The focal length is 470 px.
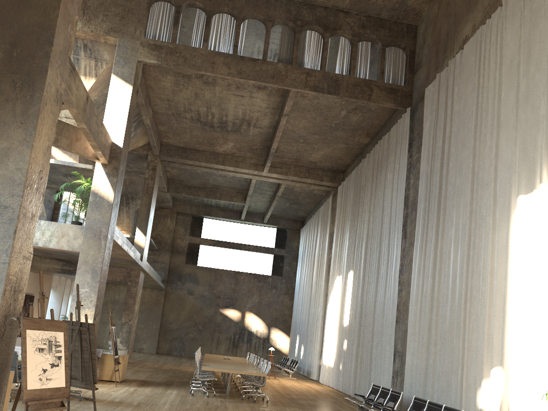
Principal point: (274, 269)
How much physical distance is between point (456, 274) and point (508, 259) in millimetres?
1782

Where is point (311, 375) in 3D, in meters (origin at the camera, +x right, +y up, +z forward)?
(1.69, -4.84, 21.41)

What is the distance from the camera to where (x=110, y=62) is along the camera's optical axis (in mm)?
13628

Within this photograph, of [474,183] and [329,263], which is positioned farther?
[329,263]

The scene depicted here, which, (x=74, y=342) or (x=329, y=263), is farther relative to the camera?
(x=329, y=263)

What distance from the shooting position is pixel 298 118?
16543mm

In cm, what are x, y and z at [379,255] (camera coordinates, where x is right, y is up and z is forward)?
(326, 42, 1452)

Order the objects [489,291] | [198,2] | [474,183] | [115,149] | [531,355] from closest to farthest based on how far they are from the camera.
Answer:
1. [531,355]
2. [489,291]
3. [474,183]
4. [115,149]
5. [198,2]

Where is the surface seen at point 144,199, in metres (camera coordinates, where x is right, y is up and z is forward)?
(-5.47, 2.92, 19.82)

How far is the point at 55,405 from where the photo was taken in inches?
217

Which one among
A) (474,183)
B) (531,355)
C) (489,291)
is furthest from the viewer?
(474,183)

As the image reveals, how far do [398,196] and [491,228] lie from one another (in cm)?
508

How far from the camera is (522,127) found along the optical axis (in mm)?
8088

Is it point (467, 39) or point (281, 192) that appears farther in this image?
point (281, 192)

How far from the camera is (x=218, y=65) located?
13.3 meters

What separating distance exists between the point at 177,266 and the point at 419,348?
2044cm

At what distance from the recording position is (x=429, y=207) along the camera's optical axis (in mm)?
11432

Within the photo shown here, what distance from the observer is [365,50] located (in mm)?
14388

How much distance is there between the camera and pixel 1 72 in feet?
18.5

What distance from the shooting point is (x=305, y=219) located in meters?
29.5

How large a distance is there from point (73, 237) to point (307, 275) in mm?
14859

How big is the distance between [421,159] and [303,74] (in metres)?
4.31

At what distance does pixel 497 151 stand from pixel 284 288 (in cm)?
2151
